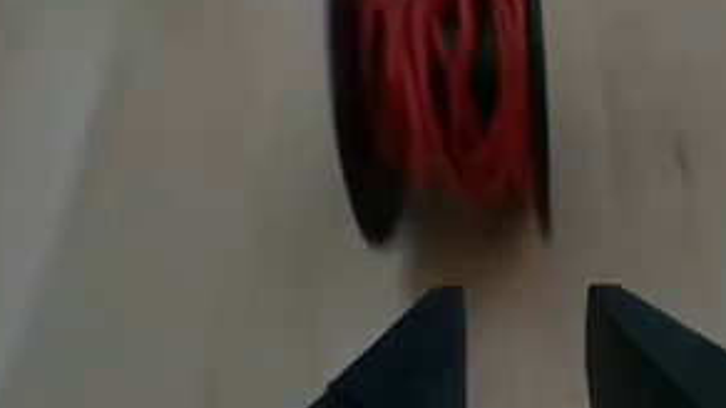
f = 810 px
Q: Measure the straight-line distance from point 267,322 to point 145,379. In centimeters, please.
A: 2.7
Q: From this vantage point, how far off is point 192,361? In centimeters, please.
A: 17.1
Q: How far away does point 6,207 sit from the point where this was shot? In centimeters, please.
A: 20.3
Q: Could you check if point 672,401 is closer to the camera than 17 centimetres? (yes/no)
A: yes
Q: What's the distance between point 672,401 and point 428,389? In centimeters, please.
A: 2.2
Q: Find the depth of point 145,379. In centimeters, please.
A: 17.1
